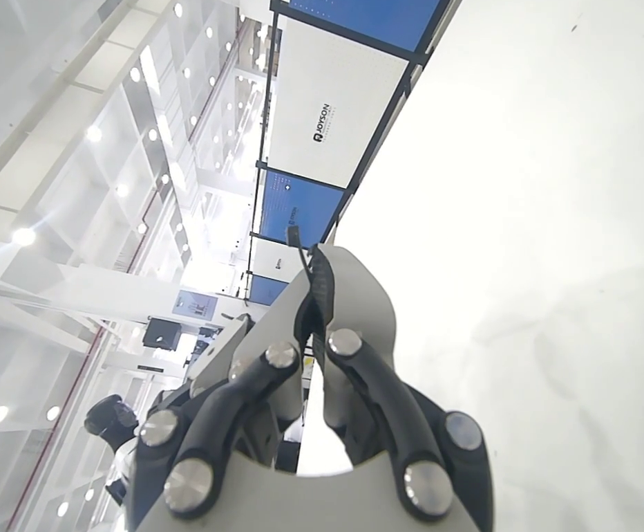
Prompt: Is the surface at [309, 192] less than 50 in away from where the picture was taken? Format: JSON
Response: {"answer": false}

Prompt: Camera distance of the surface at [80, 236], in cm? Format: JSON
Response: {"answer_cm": 523.0}

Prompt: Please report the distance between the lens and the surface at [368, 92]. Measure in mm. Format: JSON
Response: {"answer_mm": 2282}

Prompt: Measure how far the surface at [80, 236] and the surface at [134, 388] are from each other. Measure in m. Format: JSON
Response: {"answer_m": 3.213}

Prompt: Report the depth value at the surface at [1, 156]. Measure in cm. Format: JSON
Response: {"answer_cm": 390.3}

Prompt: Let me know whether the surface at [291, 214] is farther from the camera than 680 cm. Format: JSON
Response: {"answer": false}

